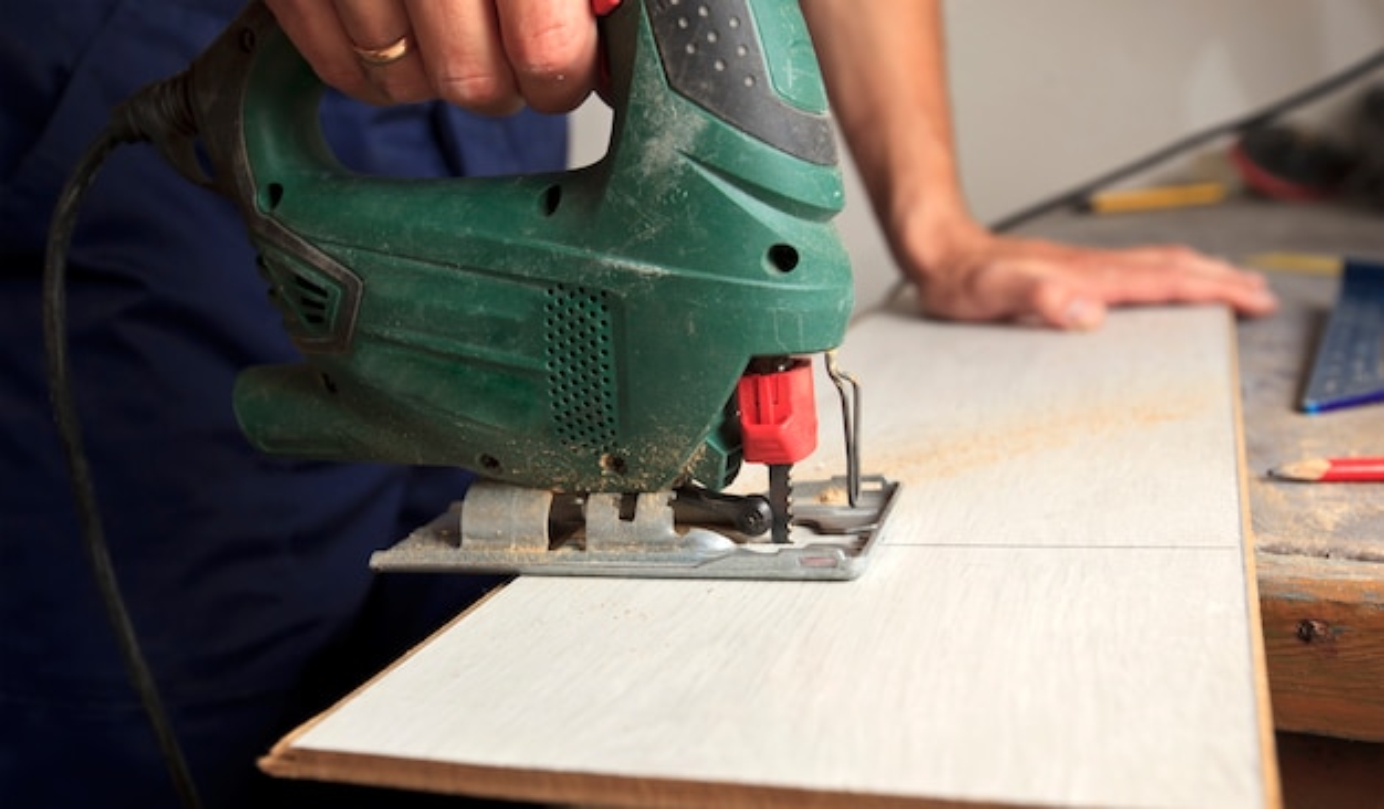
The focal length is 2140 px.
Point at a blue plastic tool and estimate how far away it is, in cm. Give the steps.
Position in the image: (1351, 343)
Edges: (1336, 407), (1369, 261)
Size in pixels = sqrt((1369 - 1336)^2 + (407 - 261)^2) = 150 px
Real size ≈ 8.0 cm
Depth = focal length * real size / size in pixels = 2140 * 8.0 / 150 = 114.1 cm
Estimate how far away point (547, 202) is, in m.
0.885
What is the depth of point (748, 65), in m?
0.843
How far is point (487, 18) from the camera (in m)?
0.880
